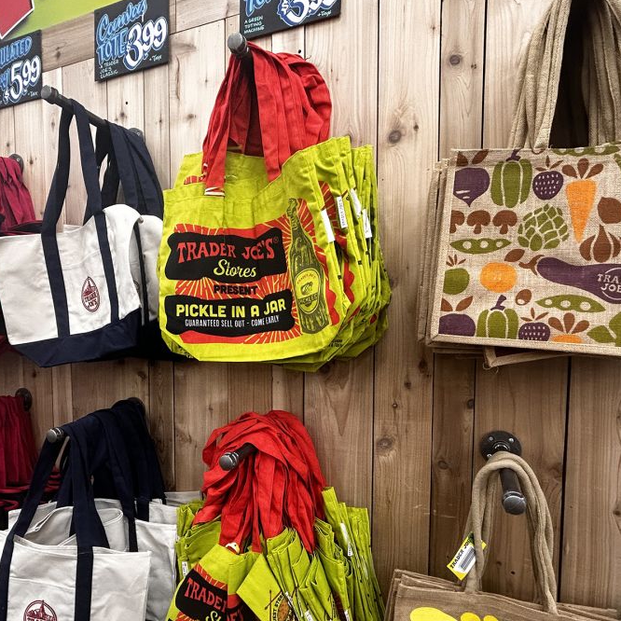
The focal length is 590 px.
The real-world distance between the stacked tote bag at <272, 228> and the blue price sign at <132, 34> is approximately 657 millimeters.
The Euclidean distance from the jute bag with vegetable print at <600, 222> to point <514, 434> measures 379 millimeters.
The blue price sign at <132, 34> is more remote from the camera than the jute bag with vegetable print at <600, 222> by 478 millimeters.
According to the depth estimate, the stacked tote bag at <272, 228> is 985 millimeters from the camera.
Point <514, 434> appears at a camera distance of 1017 millimeters.
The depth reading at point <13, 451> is 1411 millimeters.
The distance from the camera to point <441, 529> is 1077 millimeters.
